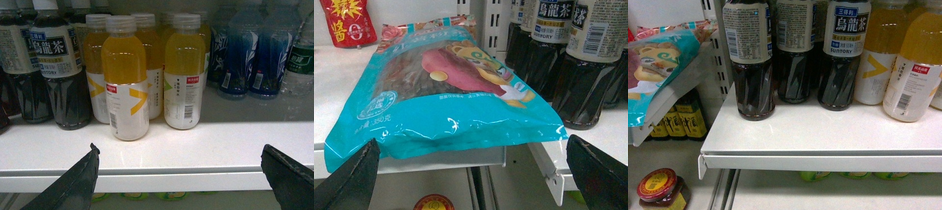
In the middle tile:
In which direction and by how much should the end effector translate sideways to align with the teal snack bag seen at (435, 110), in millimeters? Left: 21 mm
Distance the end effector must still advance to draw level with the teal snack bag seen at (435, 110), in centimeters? 9.3 cm
